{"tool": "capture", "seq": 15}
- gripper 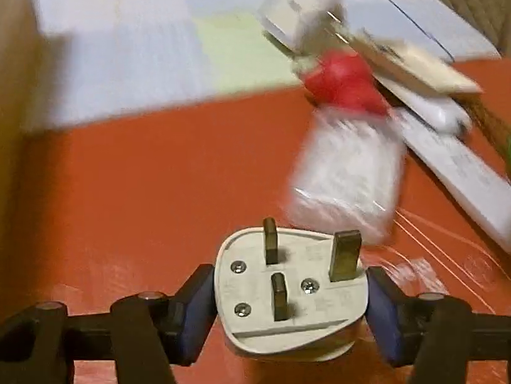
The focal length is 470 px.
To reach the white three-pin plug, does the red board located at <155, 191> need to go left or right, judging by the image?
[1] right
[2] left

1

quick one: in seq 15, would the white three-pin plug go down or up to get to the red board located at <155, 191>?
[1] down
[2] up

2

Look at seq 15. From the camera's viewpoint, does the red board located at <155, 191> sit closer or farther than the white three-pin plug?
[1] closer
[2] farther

2

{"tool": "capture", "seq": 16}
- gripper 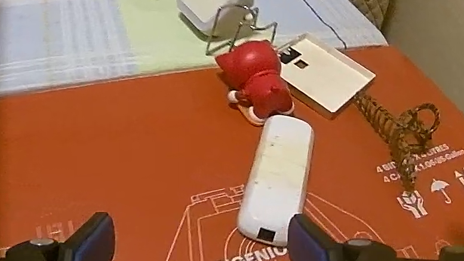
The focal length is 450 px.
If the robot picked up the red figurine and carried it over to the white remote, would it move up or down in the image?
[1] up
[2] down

2

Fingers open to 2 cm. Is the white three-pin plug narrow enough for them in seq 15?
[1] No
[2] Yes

1

